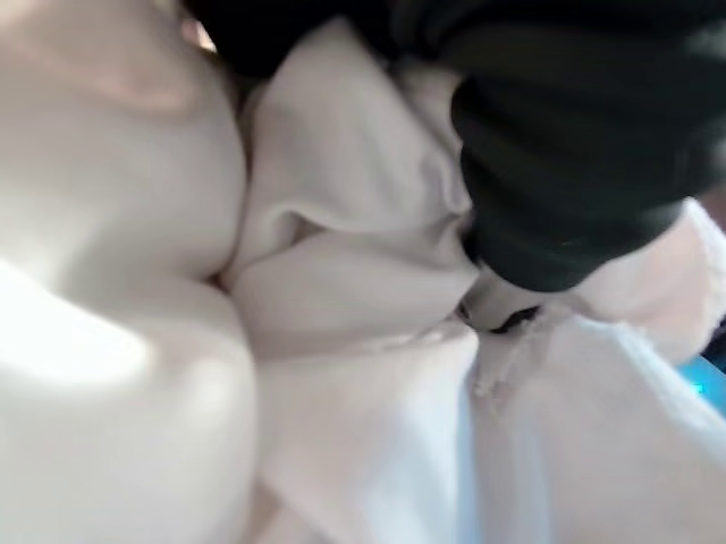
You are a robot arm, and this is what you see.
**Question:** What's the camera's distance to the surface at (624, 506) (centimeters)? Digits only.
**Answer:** 8.7

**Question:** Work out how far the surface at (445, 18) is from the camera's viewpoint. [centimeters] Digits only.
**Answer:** 6.3

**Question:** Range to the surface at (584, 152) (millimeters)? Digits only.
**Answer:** 86

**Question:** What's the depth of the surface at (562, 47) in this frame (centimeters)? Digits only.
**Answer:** 5.5

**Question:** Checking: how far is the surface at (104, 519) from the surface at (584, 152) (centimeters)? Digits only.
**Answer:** 15.5

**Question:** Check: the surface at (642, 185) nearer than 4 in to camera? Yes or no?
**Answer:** Yes.

